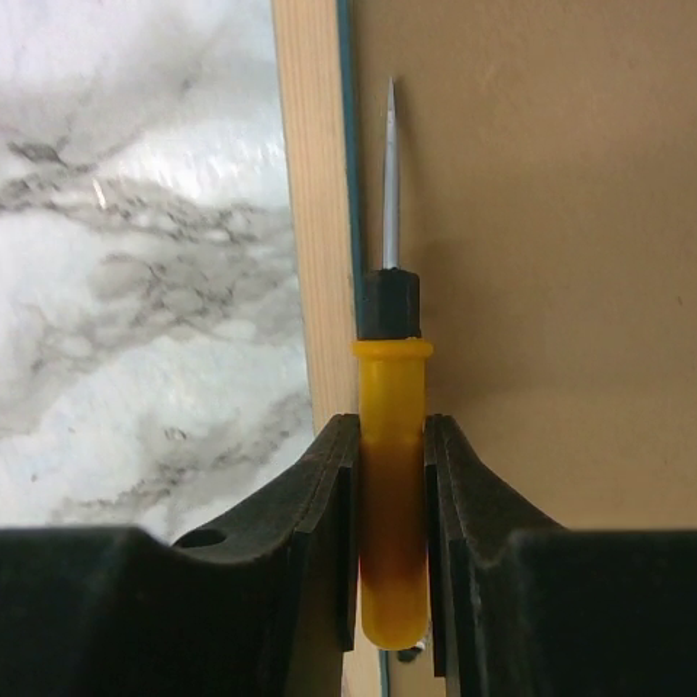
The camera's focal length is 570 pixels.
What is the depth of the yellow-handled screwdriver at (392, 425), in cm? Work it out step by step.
Physical size ≈ 12.9 cm
Endpoints: (392, 82), (392, 649)
Size in the image = 649 - 82 = 567 px
Distance from the camera = focal length · physical size / size in the image = 570 · 12.9 / 567 = 13.0 cm
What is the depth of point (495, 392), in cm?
16.7
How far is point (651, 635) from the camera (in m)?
0.030
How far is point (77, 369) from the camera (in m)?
0.184
